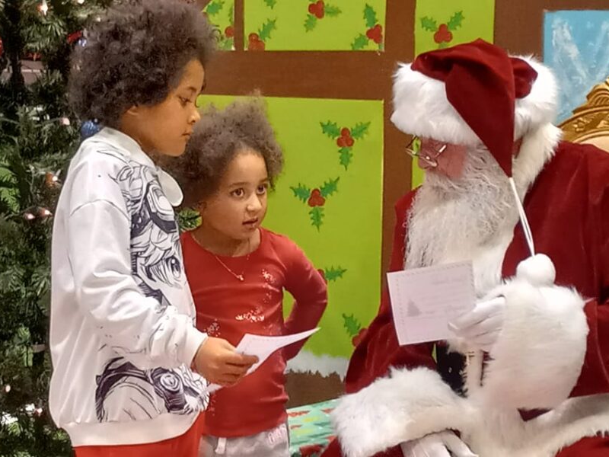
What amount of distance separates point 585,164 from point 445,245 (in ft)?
0.97

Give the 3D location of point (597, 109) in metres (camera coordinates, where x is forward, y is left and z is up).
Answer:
(3.04, -0.61, 0.25)

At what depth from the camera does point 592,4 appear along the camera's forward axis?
131 inches

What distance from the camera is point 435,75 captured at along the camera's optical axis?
268 cm

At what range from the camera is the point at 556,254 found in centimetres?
264

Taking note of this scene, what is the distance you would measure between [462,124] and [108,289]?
0.72 m

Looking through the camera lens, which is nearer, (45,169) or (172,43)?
(172,43)

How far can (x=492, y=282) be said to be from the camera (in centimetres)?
266

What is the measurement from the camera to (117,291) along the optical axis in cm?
233

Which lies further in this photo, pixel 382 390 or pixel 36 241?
pixel 36 241

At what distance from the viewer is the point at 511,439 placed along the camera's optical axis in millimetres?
2676

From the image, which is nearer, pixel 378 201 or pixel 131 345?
pixel 131 345

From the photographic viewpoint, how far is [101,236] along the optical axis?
2359mm

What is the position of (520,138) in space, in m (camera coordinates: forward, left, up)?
(2.69, -0.40, 0.17)

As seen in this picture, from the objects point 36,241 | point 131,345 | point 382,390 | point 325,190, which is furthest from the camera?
point 325,190

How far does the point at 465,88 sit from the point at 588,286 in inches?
16.7

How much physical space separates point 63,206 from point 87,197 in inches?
3.5

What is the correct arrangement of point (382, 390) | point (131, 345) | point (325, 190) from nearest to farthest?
point (131, 345) < point (382, 390) < point (325, 190)

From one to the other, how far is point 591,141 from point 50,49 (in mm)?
1178

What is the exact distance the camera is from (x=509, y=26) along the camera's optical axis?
3.47 meters

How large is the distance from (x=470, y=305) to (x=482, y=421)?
0.28m

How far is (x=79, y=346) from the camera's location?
2.46 metres

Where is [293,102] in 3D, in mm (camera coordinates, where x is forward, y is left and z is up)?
(3839, 29, 332)
